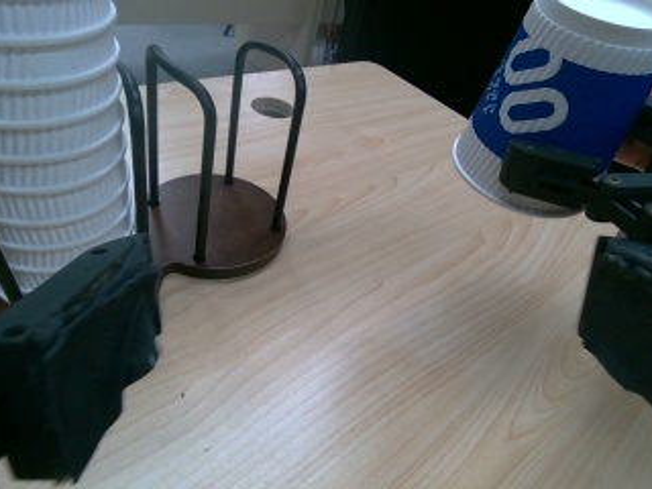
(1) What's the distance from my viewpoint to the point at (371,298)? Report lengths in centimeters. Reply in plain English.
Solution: The camera sees the point at (371,298) at a depth of 31.9 centimeters.
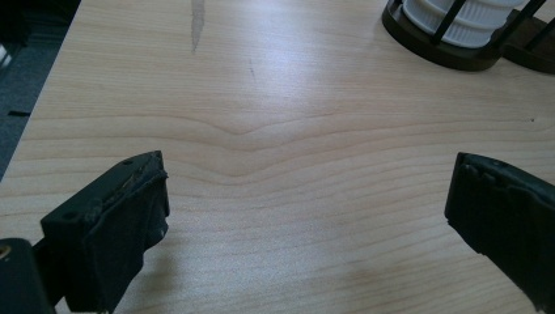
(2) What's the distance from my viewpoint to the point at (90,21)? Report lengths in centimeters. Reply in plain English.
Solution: The camera sees the point at (90,21) at a depth of 17.7 centimeters.
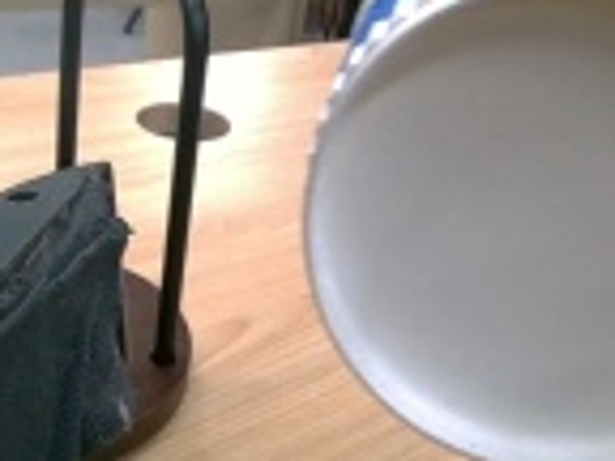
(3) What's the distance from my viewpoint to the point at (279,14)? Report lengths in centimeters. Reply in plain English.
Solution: The camera sees the point at (279,14) at a depth of 202.4 centimeters.
